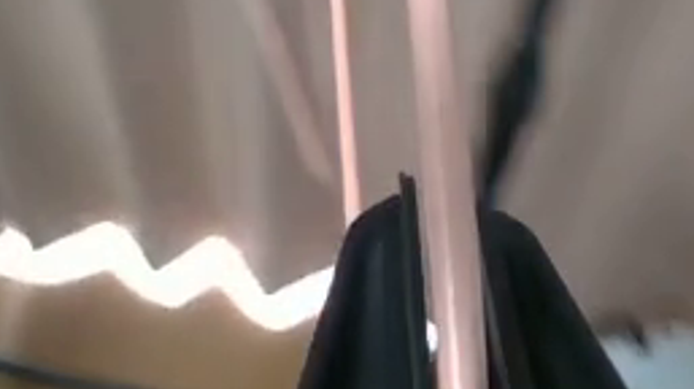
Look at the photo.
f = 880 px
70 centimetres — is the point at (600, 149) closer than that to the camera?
No
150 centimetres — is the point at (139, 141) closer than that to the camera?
Yes
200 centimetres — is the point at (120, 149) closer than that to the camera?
Yes
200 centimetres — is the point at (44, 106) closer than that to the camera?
Yes
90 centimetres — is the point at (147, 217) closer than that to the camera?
No
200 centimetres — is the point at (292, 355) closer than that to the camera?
Yes
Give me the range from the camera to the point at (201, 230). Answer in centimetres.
120.7 centimetres
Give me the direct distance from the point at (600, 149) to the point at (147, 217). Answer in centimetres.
59.7 centimetres
